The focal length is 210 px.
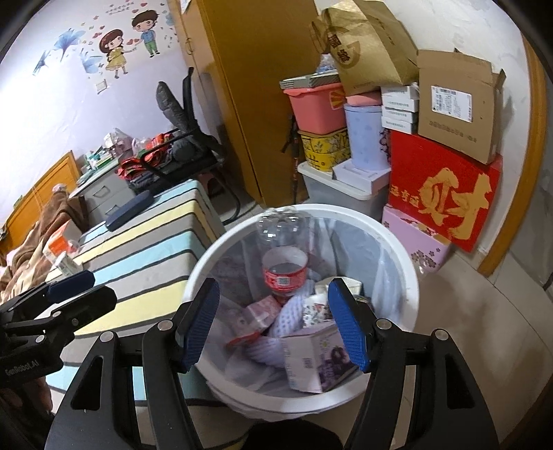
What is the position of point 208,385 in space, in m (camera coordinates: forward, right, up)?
(0.138, -0.052, -0.130)

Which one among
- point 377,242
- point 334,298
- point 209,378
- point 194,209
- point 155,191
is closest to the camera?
point 334,298

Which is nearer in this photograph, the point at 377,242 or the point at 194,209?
the point at 377,242

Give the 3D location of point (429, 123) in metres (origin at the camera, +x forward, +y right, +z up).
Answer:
(0.404, 0.430, 0.288)

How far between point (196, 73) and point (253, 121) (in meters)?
0.546

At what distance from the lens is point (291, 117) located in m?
0.854

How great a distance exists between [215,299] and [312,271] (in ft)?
0.731

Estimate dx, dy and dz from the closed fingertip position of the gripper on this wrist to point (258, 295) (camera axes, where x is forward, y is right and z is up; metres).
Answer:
(0.186, -0.021, -0.064)

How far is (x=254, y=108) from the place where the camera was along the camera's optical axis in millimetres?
771

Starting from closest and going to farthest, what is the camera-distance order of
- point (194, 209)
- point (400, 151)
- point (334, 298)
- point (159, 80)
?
point (334, 298) → point (194, 209) → point (400, 151) → point (159, 80)

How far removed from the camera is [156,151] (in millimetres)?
797

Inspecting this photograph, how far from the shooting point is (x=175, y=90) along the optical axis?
116.0 centimetres

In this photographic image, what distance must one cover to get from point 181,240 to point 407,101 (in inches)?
25.48

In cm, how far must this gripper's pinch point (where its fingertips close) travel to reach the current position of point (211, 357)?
9.9

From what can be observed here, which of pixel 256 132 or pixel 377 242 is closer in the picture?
pixel 377 242

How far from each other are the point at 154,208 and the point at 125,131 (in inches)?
48.18

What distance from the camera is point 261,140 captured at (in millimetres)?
867

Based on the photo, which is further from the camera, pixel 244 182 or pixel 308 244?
pixel 244 182

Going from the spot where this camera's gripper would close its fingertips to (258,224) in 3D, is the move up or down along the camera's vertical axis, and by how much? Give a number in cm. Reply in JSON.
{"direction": "up", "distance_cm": 4.3}

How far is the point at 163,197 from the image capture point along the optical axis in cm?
45.6

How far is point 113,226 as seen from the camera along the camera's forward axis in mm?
401

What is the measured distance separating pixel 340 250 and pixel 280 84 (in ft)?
2.598

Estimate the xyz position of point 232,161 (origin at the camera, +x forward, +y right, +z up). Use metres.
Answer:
(1.086, -0.208, 0.363)

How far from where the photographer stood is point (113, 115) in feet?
3.355

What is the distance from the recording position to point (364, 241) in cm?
23.6

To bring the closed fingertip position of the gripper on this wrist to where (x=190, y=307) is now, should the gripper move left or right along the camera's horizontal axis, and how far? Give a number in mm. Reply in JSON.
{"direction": "left", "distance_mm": 38}

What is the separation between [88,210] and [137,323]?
1121 millimetres
